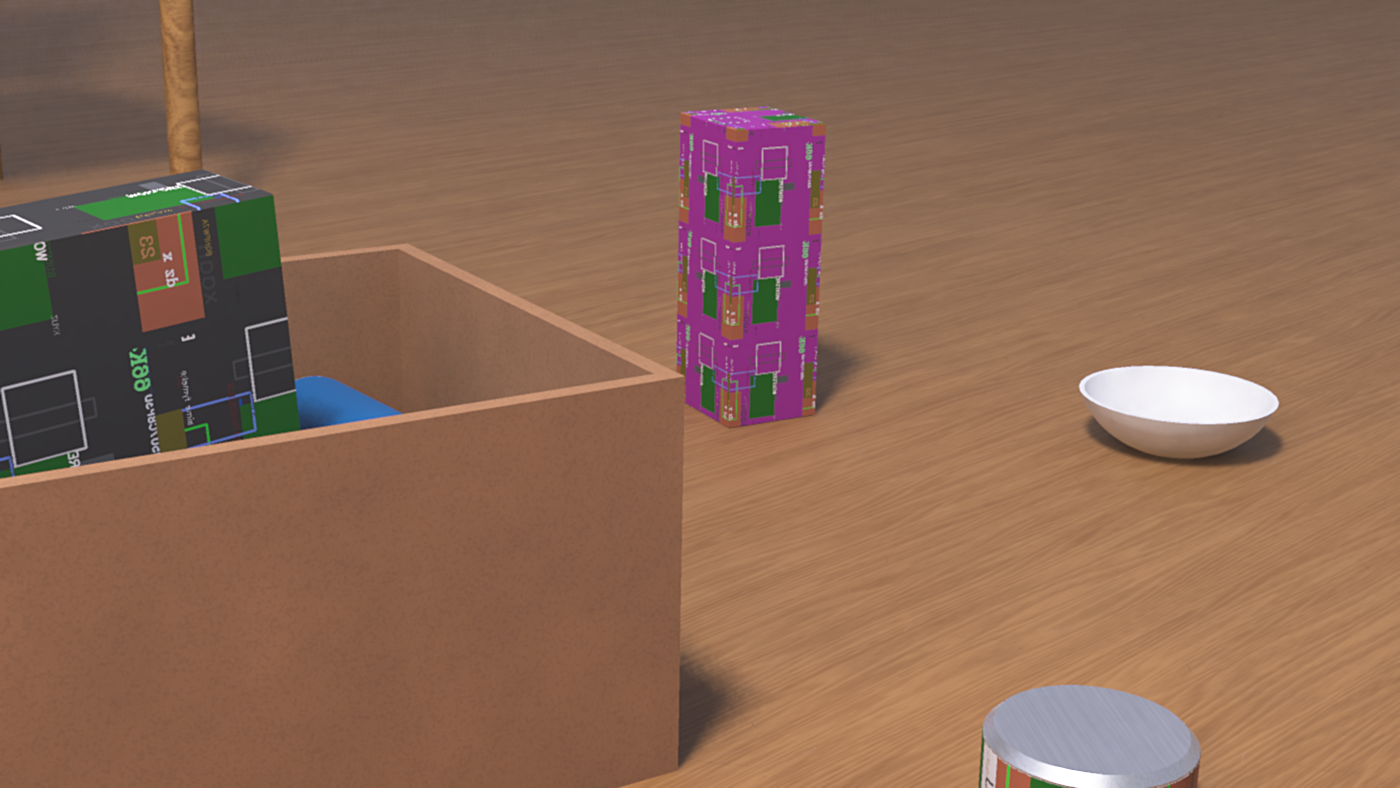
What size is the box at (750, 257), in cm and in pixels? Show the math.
Real size ≈ 20.2 cm
Edges: (748, 425), (753, 107)
Size in pixels = √((753 - 748)² + (425 - 107)²) = 318 px
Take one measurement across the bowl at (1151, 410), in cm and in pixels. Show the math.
Real size ≈ 10.8 cm
Edges: (1087, 406), (1269, 418)
Size in pixels = √((1269 - 1087)² + (418 - 406)²) = 182 px
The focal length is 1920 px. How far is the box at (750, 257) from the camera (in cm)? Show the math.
Depth = focal length · real size / size in pixels = 1920 · 20.2 / 318 = 122.0 cm
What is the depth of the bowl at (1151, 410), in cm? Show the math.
Depth = focal length · real size / size in pixels = 1920 · 10.8 / 182 = 113.9 cm
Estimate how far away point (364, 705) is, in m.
0.702
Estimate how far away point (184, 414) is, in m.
0.763
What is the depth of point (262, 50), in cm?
294.8
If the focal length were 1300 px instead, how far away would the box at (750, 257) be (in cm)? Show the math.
Depth = focal length · real size / size in pixels = 1300 · 20.2 / 318 = 82.6 cm
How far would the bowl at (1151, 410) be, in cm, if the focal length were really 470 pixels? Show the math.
Depth = focal length · real size / size in pixels = 470 · 10.8 / 182 = 27.9 cm
